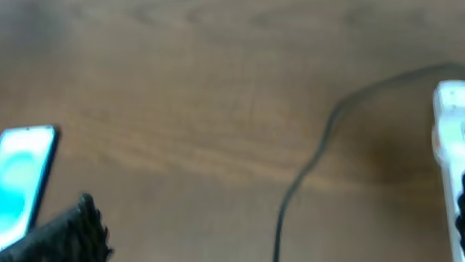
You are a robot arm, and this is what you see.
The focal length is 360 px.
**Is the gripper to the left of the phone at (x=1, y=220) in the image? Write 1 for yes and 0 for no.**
0

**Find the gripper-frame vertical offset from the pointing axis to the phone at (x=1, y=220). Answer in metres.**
down: 0.229

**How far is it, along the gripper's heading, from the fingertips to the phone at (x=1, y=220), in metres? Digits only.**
0.229

